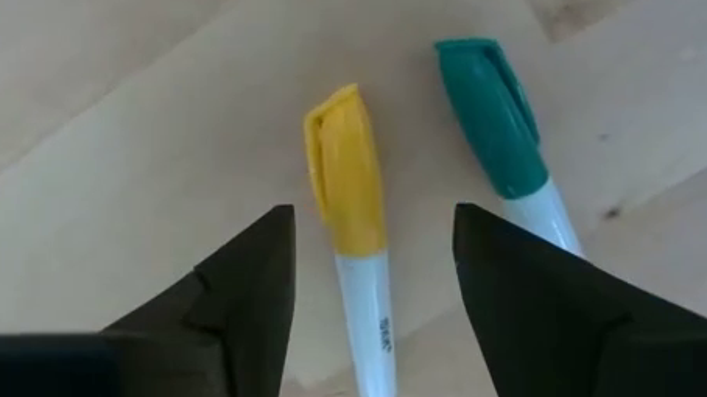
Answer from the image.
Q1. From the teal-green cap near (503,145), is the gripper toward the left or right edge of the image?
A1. left

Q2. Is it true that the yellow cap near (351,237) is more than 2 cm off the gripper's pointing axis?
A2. no

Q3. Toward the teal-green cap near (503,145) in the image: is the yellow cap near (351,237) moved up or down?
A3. up

